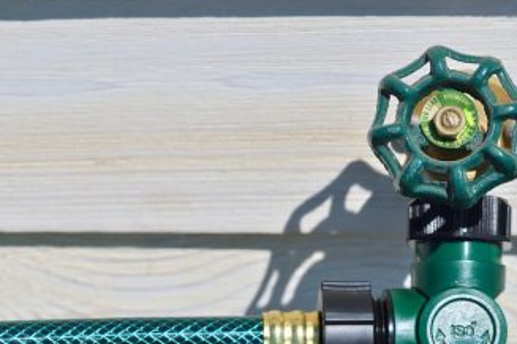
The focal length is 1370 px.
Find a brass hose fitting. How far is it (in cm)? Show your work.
Position in the image: (291, 338)
Opposite edges: (263, 336), (320, 338)
Size in the image = sqrt((320 - 263)^2 + (338 - 336)^2) = 57 px
Actual size ≈ 2.0 cm
Depth = focal length * actual size / size in the image = 1370 * 2.0 / 57 = 48.1 cm
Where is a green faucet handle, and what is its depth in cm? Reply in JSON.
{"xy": [451, 127], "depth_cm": 47.7}
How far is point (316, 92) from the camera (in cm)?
56.4
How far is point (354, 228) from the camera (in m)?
0.585
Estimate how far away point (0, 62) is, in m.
0.560
